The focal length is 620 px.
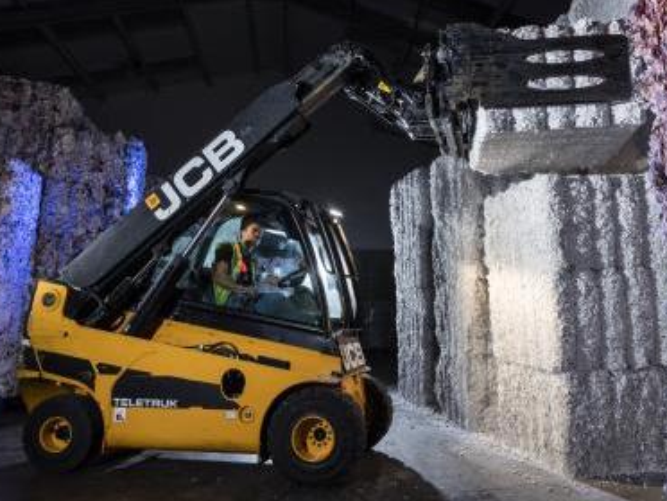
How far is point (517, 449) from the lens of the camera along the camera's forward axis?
460 centimetres

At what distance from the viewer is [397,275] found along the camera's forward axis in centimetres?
778

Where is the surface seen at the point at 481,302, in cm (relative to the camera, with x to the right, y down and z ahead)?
(137, 48, 557)

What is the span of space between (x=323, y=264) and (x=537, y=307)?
5.04 feet

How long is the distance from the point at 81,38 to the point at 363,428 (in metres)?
10.5

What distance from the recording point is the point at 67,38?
1195 cm

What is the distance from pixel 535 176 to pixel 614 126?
3.22 ft

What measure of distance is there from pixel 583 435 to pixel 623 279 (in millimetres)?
1057

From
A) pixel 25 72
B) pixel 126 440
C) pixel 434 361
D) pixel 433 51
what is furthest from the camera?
pixel 25 72

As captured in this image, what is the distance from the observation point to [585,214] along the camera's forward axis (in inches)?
156

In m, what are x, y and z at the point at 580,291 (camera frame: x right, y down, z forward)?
(1.63, 0.27, 3.92)

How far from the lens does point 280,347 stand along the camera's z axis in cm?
432

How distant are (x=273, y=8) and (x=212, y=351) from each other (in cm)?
933

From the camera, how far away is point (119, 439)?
4434 millimetres

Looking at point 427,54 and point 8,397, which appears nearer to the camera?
point 427,54

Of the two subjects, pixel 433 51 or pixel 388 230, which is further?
pixel 388 230

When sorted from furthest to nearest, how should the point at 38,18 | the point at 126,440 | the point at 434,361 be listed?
the point at 38,18 > the point at 434,361 > the point at 126,440

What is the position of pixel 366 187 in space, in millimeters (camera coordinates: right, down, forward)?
(774, -1385, 13734)

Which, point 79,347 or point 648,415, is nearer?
point 648,415

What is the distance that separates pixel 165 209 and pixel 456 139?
7.03 feet

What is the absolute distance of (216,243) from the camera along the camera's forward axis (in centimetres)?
530

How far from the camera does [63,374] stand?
458cm

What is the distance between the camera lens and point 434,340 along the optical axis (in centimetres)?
680
